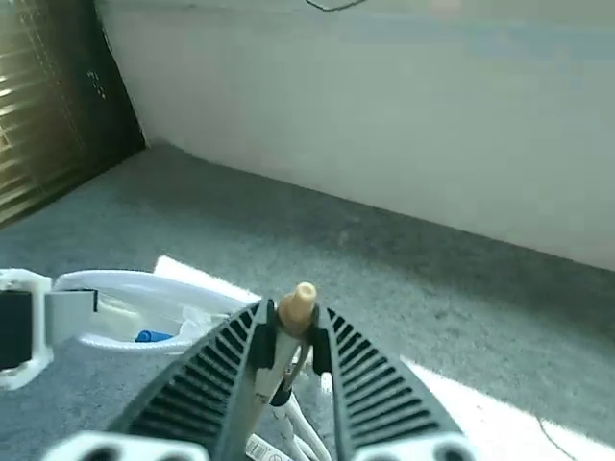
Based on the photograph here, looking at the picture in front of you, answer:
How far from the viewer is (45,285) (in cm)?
19.3

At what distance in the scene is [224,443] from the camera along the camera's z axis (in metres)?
0.078

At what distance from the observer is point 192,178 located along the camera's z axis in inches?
26.96

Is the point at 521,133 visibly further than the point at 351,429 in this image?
Yes

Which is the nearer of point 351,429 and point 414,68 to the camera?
point 351,429

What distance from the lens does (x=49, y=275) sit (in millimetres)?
540

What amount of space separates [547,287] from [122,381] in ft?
1.417

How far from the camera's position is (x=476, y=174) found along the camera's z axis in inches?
18.82

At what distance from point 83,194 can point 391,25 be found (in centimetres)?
53.3

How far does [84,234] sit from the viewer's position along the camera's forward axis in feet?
1.966

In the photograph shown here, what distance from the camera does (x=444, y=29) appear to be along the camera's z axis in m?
0.405

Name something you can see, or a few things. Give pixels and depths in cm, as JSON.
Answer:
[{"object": "pouch", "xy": [144, 294], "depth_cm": 25.0}, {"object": "pencil", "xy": [288, 337], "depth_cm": 12.8}]

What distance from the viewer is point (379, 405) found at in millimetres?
88

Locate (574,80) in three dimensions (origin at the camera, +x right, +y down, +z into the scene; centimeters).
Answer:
(22.0, -13.1, 37.5)

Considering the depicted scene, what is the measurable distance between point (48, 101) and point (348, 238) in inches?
19.88

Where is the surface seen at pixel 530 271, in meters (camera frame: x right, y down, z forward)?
(0.229, 0.043, 0.470)

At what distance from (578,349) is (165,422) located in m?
0.414

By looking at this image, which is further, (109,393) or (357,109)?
(357,109)
